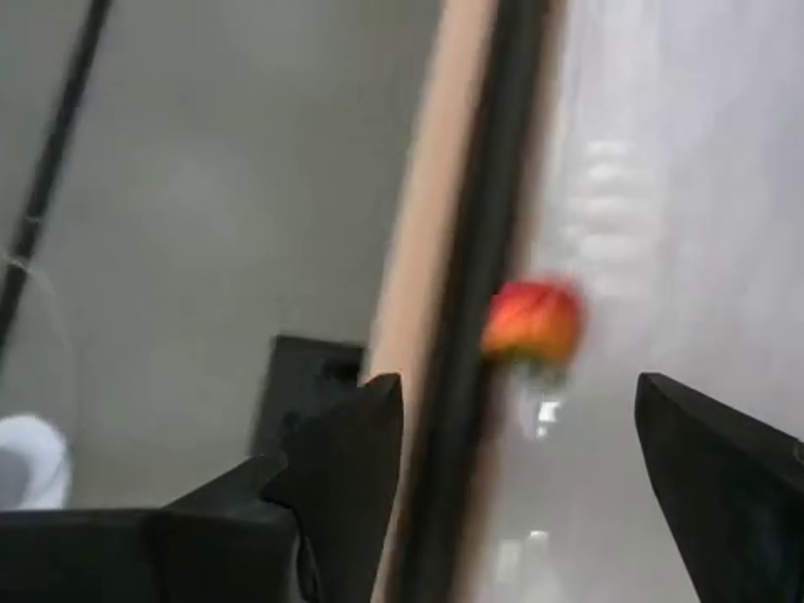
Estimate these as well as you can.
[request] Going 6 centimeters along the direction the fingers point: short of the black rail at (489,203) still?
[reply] Yes.
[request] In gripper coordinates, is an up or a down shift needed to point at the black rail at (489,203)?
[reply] Up.
